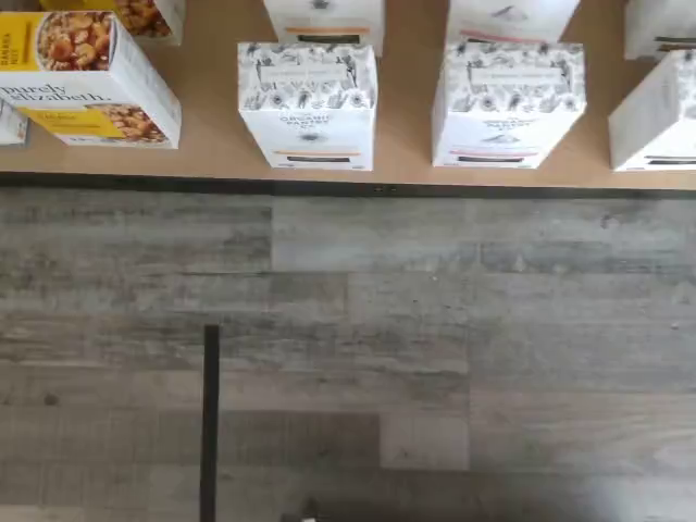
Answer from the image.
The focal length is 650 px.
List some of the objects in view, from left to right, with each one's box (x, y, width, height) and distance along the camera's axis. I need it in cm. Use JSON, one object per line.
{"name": "yellow and white box", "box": [0, 12, 182, 137], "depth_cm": 58.9}
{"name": "white box", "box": [0, 100, 28, 46], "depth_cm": 74.7}
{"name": "white box", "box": [238, 44, 140, 127], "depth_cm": 58.7}
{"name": "white box", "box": [433, 42, 153, 127], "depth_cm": 58.5}
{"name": "white box", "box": [609, 51, 87, 120], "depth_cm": 63.1}

